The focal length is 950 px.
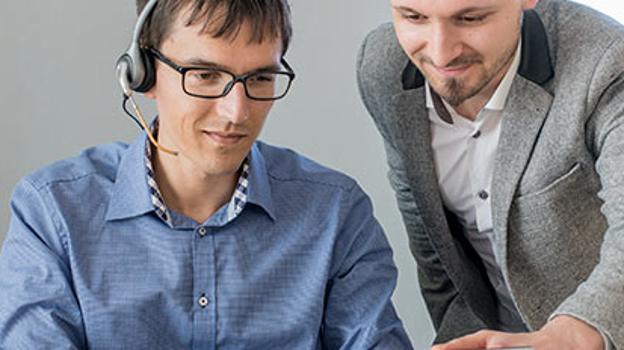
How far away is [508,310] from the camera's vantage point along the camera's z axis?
6.32 ft

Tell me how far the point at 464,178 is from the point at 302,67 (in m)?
0.75

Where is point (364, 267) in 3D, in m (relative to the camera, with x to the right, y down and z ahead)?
(0.09, 0.16, 1.65)

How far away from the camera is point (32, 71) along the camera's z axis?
2.35 meters

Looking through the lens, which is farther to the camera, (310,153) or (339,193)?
(310,153)

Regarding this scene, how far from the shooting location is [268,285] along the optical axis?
62.3 inches

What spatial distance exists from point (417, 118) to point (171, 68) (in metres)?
0.51

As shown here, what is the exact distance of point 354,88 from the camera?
2.47m

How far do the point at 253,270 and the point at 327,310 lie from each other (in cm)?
15

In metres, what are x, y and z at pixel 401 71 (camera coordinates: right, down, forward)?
(0.18, -0.21, 1.87)

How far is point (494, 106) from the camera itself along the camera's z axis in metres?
1.75

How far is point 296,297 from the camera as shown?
1.59 meters

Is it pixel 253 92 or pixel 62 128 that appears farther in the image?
pixel 62 128

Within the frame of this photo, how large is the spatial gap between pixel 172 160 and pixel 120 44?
0.84 meters

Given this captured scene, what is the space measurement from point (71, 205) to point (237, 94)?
0.32 metres

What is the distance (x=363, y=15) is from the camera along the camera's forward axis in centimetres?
246

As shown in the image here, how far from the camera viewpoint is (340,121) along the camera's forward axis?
246 cm

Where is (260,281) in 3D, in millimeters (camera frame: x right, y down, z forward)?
(-82, 174, 1578)

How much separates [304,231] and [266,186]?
0.10 meters

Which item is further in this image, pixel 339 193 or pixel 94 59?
pixel 94 59

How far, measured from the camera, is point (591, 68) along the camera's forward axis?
1.65 meters
